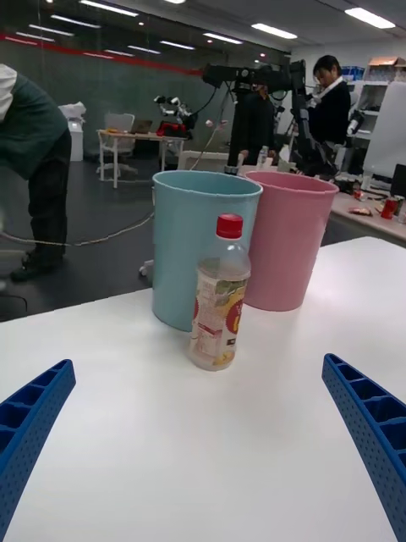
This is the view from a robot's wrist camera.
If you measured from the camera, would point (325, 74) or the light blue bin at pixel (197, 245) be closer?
The light blue bin at pixel (197, 245), by the look of it.

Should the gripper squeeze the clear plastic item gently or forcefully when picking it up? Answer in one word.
Gently

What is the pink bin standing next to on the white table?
The pink bin is next to a light blue bin.

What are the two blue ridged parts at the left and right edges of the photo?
Gripper fingers

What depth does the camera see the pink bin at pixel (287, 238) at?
I'd estimate 54 cm.

